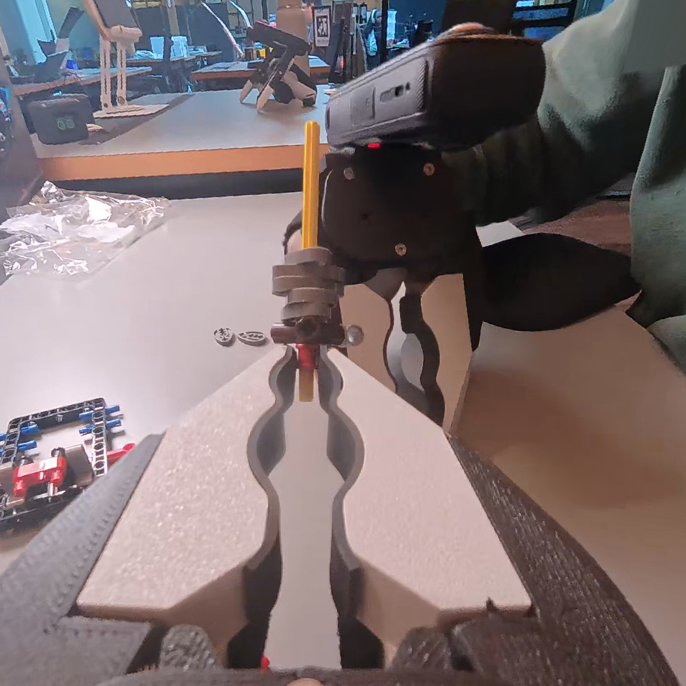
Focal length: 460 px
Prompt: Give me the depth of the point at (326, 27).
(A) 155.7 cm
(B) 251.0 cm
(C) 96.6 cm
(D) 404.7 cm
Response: D

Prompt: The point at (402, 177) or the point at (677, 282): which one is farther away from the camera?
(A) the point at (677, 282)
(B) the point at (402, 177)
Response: A

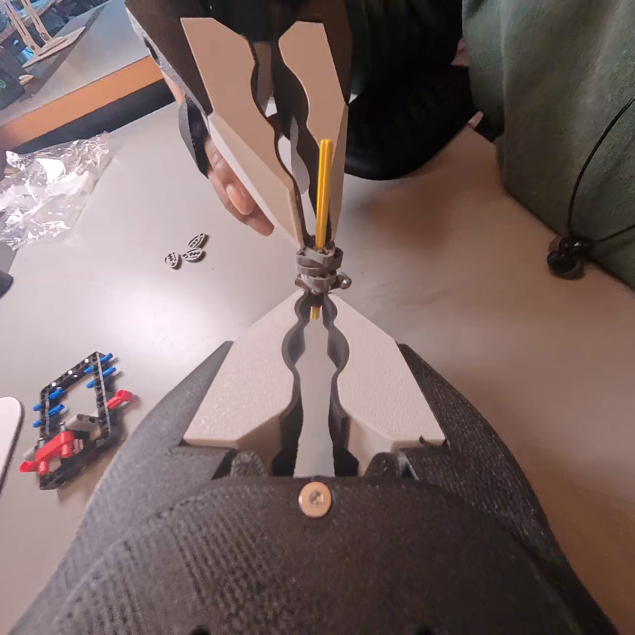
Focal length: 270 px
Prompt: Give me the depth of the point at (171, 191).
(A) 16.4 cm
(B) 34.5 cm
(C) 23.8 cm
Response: B

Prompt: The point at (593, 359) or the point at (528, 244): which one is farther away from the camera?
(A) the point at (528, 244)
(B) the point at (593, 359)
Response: A

